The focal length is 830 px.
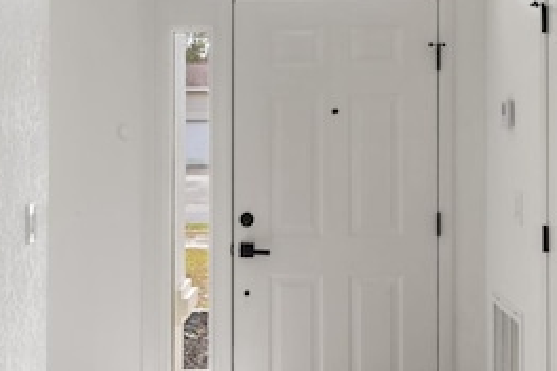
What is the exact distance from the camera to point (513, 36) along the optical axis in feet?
10.2

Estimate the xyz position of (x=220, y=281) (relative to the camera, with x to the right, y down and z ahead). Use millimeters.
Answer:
(-254, 424, 3726)

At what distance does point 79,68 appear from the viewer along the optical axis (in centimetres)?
369

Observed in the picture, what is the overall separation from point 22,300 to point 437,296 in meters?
1.89

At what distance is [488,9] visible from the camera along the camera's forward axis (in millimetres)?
3556

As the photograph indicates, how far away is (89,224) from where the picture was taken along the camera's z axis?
3.71m

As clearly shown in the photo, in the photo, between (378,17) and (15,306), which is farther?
(378,17)

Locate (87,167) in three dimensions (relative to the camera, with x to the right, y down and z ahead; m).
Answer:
(-0.84, -0.08, 3.70)

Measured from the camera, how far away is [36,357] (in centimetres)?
269

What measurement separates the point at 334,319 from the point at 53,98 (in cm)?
158

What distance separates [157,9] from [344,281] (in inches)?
57.8

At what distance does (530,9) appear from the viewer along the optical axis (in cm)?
285

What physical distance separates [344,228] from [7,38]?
1.82m

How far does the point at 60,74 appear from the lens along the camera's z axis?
369 cm

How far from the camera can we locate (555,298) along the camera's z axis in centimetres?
262

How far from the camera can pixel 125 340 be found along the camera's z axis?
3731mm

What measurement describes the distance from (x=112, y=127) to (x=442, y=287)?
5.32 feet

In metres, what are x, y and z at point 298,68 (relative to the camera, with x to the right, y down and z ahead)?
(0.09, -0.52, 3.67)

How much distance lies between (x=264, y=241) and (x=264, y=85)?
694 mm
